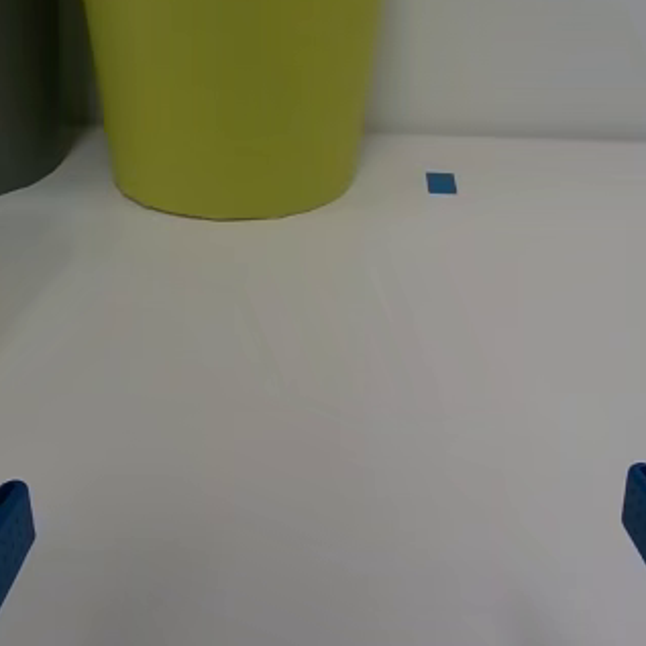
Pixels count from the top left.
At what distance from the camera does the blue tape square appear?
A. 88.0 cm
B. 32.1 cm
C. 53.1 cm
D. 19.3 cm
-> C
